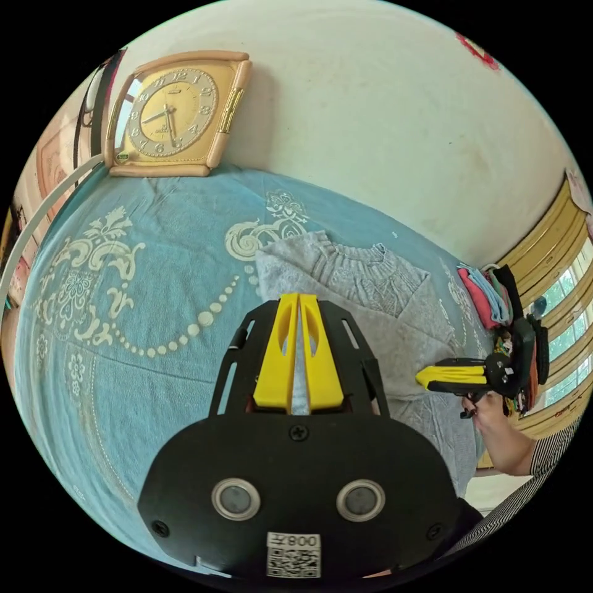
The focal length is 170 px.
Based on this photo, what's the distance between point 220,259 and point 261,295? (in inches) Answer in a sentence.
Going straight from point 220,259 to point 261,295 covers 5.3 inches.
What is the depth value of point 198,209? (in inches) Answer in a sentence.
Relative to the camera, point 198,209 sits at a depth of 16.2 inches.
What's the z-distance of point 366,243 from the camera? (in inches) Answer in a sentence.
The range from the camera to point 366,243 is 23.5 inches.
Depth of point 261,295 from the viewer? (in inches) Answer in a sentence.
Point 261,295 sits 13.6 inches from the camera.
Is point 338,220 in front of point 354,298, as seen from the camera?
No.
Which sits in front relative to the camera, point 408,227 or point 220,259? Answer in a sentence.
When point 408,227 and point 220,259 are compared by distance to the camera, the closer is point 220,259.
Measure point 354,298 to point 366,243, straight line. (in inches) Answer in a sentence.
The Euclidean distance from point 354,298 to point 366,243 measures 11.4 inches.
